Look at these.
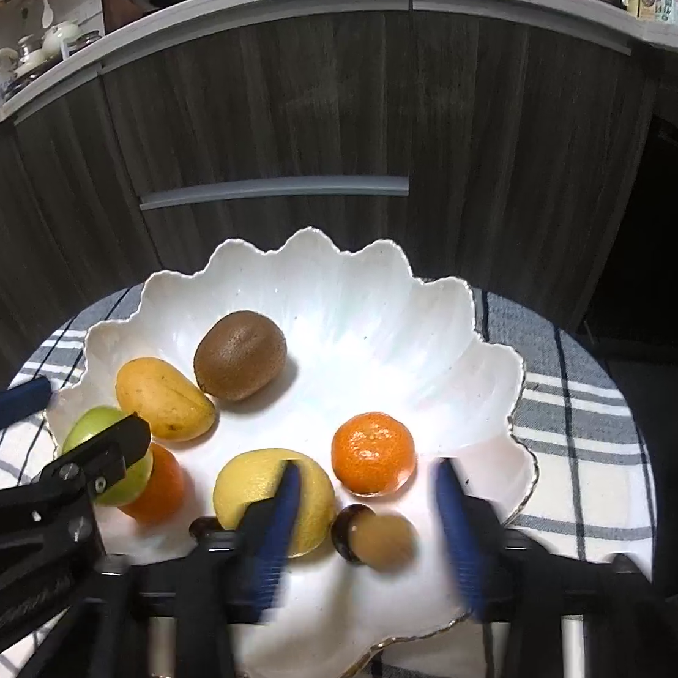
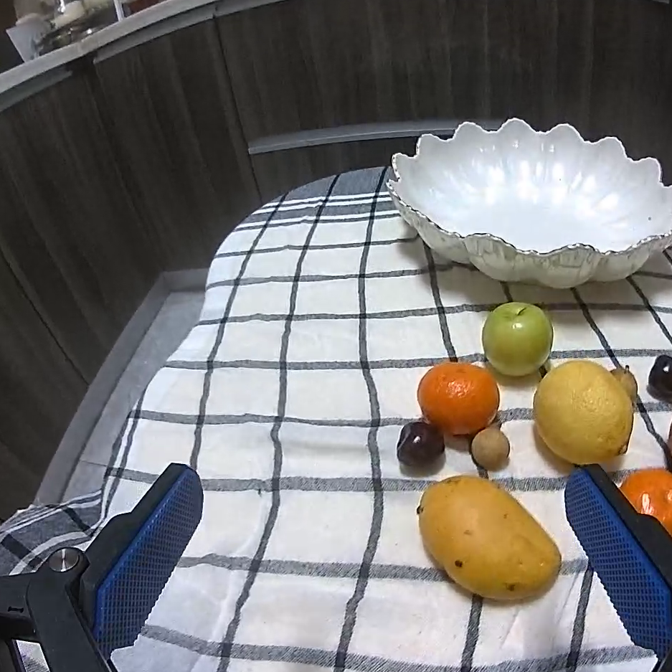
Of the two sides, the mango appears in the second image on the right.
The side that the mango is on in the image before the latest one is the left.
